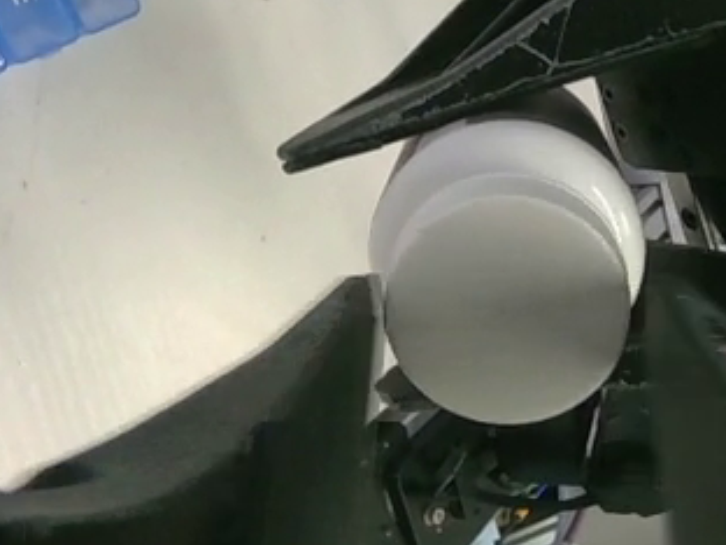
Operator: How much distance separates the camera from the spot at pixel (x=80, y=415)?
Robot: 342 mm
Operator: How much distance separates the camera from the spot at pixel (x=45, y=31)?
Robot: 309 mm
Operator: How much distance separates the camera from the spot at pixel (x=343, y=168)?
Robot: 448 mm
